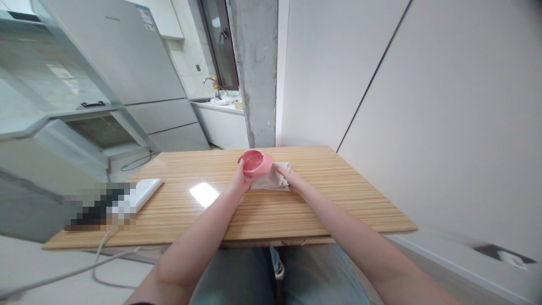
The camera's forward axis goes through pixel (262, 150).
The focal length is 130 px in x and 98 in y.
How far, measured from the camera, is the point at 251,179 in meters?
0.423

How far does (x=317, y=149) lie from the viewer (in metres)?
0.650

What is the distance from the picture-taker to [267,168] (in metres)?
0.389

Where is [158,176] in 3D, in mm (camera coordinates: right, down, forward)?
(-392, 128, 492)

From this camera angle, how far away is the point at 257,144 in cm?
101.6

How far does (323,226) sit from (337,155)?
1.327 ft

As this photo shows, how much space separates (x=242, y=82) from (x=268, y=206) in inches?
31.99

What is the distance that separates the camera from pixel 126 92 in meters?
1.040

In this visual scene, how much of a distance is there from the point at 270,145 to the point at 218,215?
68.1 cm

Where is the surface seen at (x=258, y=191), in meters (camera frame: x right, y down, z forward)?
(-0.014, 0.174, 0.425)

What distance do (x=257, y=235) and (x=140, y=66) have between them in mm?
1640

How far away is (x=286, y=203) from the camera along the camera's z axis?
1.246 ft

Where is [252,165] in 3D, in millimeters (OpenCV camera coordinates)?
(-34, 68, 456)

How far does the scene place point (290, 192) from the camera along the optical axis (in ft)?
1.356

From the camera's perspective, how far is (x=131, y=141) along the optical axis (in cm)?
237.0

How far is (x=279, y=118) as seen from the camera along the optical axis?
29.93 inches

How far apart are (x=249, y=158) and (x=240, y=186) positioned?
139 millimetres
